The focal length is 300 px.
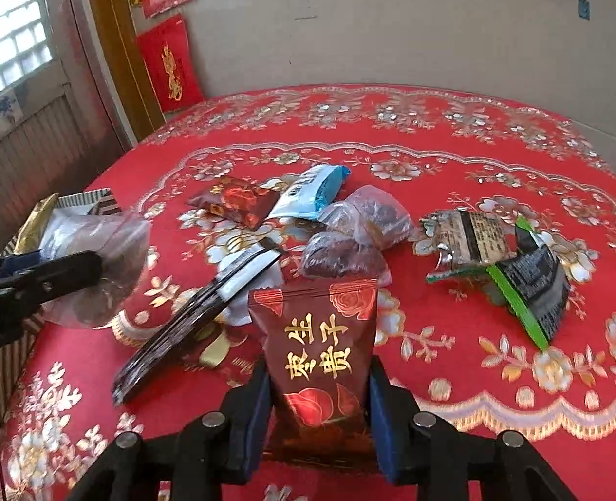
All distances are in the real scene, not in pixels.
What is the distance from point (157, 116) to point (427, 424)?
902 mm

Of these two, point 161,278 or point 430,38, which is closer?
point 161,278

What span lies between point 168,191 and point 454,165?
313 millimetres

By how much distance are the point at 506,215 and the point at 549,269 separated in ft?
0.327

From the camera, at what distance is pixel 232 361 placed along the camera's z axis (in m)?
0.147

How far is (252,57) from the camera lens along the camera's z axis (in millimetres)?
560

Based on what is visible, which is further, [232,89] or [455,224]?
[232,89]

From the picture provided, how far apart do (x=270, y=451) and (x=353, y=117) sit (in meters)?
0.401

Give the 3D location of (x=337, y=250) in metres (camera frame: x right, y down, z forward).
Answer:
(0.016, 0.000, 0.166)

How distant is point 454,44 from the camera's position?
41.7 centimetres

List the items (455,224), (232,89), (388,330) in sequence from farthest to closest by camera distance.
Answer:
1. (232,89)
2. (455,224)
3. (388,330)

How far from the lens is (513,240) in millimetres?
189

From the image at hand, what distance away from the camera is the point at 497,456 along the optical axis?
0.053 m

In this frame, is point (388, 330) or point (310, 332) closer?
point (310, 332)

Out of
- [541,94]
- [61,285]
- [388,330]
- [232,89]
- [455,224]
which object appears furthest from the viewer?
[232,89]

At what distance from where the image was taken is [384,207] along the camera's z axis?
0.180 meters

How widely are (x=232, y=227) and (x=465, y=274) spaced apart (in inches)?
7.13

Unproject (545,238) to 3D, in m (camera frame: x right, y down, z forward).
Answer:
(0.191, -0.016, 0.187)

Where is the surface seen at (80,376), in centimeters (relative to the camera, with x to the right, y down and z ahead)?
(-17.2, 8.7, 16.0)

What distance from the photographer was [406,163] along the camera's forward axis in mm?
283

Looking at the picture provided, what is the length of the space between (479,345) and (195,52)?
30.70 inches

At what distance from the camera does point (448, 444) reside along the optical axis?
58mm

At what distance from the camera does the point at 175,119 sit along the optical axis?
0.577 meters
